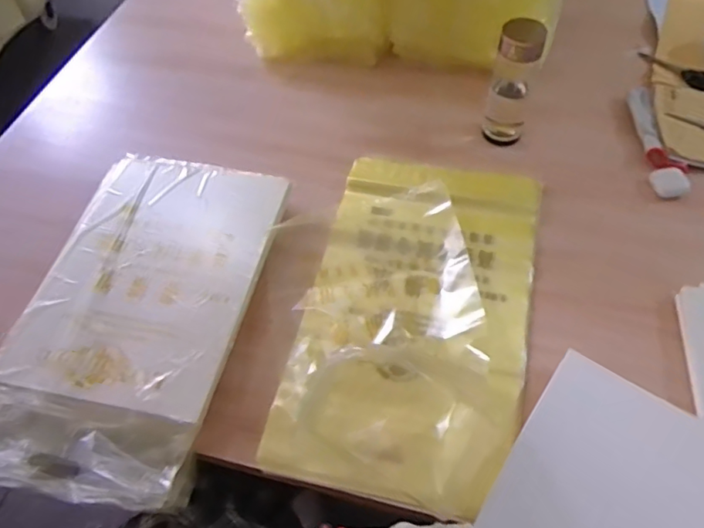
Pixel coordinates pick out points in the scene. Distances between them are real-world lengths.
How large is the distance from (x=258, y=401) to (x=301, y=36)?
71.5 cm

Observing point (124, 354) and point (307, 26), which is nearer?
point (124, 354)

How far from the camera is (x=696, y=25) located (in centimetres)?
100.6

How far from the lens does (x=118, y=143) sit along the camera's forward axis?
1236mm

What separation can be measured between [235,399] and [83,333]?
208 mm

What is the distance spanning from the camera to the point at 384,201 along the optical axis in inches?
32.85

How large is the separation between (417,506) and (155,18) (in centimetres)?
118.4

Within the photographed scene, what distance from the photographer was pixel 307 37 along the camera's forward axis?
1.045 m

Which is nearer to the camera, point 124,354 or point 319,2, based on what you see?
point 124,354

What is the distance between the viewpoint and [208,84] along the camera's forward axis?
1369 mm

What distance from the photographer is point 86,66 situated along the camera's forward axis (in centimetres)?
115.0

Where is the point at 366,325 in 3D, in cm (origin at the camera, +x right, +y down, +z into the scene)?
(1.9, 7.9, 70.3)

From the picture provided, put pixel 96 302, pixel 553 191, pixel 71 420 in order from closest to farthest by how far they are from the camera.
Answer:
pixel 71 420
pixel 96 302
pixel 553 191

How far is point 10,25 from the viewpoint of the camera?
234.4 cm

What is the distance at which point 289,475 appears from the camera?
2.004 feet

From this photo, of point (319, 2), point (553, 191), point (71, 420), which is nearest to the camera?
point (71, 420)

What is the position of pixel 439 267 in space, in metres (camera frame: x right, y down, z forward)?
(0.123, 0.005, 0.757)

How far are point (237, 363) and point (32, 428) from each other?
233 millimetres

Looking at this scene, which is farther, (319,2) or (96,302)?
(319,2)

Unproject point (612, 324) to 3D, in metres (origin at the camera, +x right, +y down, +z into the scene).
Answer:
(0.342, 0.080, 0.704)

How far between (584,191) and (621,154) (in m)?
0.098

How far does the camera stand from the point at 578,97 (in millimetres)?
922

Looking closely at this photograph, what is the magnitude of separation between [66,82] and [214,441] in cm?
85.2
